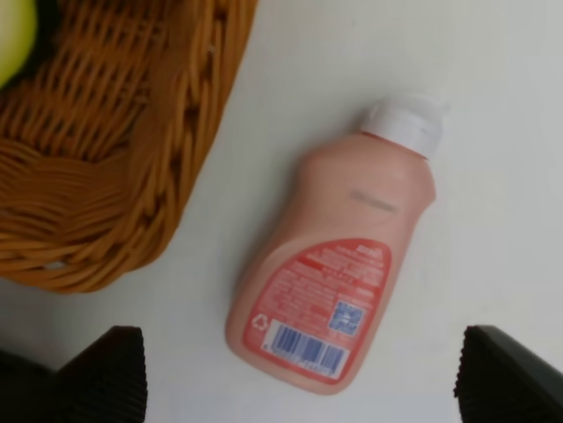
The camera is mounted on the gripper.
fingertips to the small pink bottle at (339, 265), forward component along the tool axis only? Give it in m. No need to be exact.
Roughly 0.06m.
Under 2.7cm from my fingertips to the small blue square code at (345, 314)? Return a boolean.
false
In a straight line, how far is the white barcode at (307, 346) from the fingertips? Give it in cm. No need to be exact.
The white barcode at (307, 346) is 6cm away.
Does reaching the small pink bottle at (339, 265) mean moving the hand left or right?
For the small pink bottle at (339, 265), it's right.
